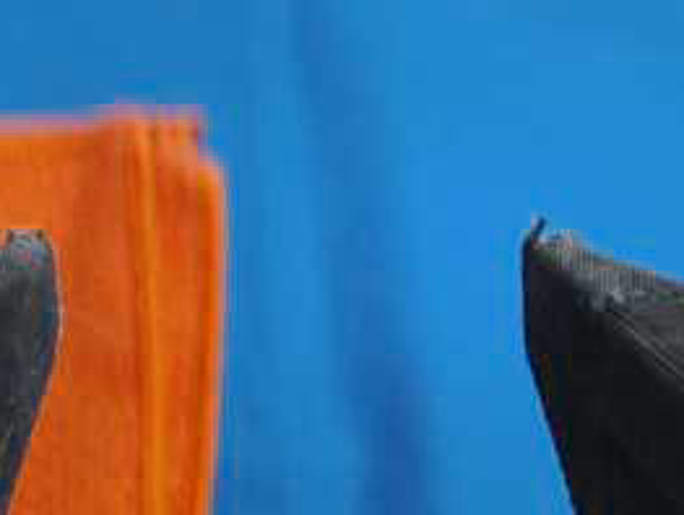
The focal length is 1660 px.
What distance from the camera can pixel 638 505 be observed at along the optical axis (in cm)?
14.0

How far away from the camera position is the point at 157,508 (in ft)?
1.11

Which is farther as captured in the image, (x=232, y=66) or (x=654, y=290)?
(x=232, y=66)

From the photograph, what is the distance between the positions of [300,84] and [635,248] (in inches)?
3.59

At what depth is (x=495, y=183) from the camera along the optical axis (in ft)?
1.32

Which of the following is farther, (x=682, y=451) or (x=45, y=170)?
(x=45, y=170)

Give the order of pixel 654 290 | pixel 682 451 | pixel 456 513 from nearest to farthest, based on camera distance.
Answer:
pixel 682 451 < pixel 654 290 < pixel 456 513

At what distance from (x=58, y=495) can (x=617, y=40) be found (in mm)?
188

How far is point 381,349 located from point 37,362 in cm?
22.7

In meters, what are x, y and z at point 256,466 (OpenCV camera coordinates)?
(-0.019, 0.046, 0.361)

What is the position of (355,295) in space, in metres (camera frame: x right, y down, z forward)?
(0.003, 0.009, 0.384)

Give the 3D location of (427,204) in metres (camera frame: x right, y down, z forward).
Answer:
(0.021, -0.013, 0.398)

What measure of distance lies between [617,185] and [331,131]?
2.78 inches

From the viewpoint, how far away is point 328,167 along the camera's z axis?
40.1cm

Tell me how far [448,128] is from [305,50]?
0.04 metres

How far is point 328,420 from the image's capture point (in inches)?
14.48

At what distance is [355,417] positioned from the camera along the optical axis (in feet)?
1.21

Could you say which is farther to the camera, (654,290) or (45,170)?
(45,170)

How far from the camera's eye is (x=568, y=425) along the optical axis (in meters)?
0.15

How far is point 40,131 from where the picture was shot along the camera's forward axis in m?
0.39

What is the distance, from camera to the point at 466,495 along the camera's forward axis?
362 millimetres

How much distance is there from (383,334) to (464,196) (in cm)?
4.3

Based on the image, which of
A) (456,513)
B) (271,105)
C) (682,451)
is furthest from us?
(271,105)
